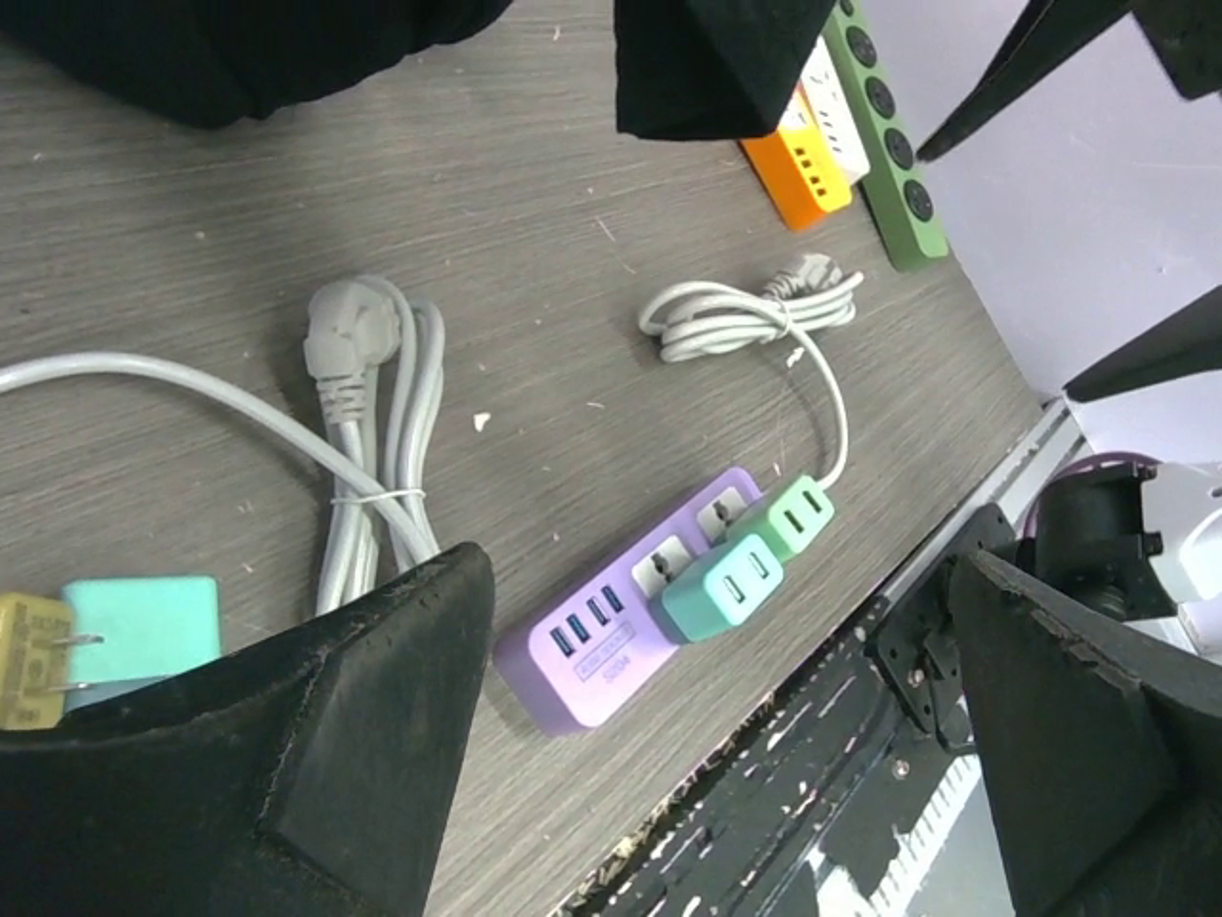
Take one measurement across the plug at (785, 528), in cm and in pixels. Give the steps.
Physical span ≈ 2.8 cm
Edge pixels: (765, 500), (802, 551)
Apparent span = √((802 - 765)² + (551 - 500)²) = 63 px
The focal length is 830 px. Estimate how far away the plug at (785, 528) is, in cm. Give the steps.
Distance from the camera = focal length × physical span / apparent span = 830 × 2.8 / 63 = 36.9 cm
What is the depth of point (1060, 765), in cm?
9.8
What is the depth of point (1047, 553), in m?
0.470
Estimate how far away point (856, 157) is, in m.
0.622
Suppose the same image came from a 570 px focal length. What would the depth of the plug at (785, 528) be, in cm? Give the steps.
Distance from the camera = focal length × physical span / apparent span = 570 × 2.8 / 63 = 25.3 cm
